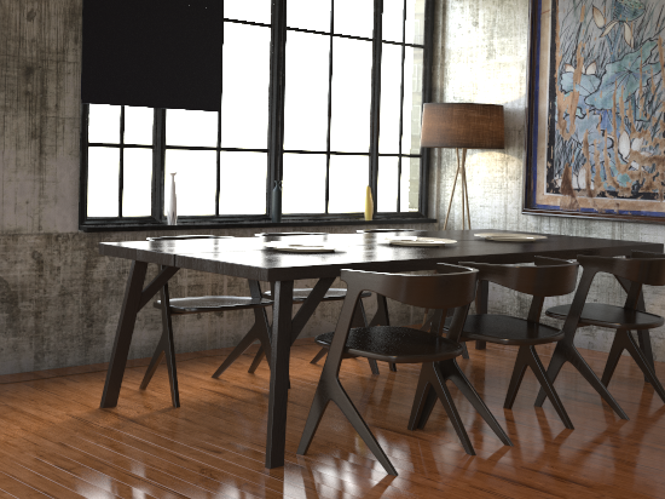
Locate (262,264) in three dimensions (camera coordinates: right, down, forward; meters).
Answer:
(-0.35, 0.08, 5.43)

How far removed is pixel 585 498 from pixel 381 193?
520cm

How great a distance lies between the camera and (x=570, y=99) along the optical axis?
9.06m

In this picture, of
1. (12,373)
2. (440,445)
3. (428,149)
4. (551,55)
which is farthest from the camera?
(428,149)

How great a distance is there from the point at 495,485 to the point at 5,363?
3.77 m

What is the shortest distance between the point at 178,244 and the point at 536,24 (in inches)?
173

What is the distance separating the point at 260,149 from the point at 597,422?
3741 millimetres

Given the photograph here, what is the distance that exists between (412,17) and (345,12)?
876 millimetres

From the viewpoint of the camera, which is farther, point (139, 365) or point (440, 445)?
point (139, 365)

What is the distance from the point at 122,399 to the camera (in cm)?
680

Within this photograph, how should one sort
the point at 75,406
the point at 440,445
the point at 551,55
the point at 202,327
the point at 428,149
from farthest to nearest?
the point at 428,149 → the point at 551,55 → the point at 202,327 → the point at 75,406 → the point at 440,445

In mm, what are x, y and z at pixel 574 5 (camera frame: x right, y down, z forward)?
(2059, -2068, 8991)

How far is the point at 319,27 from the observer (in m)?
9.23

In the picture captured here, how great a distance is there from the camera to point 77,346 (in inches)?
307

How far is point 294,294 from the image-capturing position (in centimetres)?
751

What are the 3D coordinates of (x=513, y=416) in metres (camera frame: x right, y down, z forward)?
(1.11, 1.02, 6.62)

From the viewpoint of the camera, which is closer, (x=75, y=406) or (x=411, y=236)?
(x=75, y=406)

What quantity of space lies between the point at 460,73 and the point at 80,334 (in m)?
4.39

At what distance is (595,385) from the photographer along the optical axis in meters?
6.70

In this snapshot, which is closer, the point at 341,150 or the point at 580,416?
the point at 580,416

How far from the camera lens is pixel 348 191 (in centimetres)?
963

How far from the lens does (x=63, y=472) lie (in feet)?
17.1

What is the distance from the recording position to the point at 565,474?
17.8 ft
